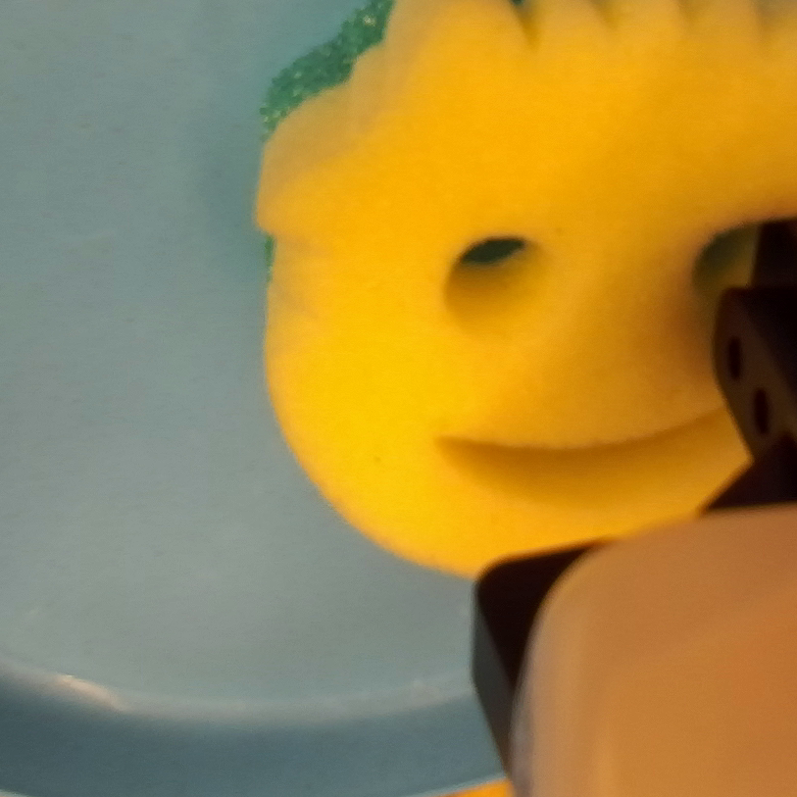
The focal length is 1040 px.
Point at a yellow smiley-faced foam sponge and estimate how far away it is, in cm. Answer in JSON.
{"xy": [543, 132], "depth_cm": 13.3}
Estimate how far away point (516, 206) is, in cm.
13.8
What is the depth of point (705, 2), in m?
0.132
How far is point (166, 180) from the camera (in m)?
0.169
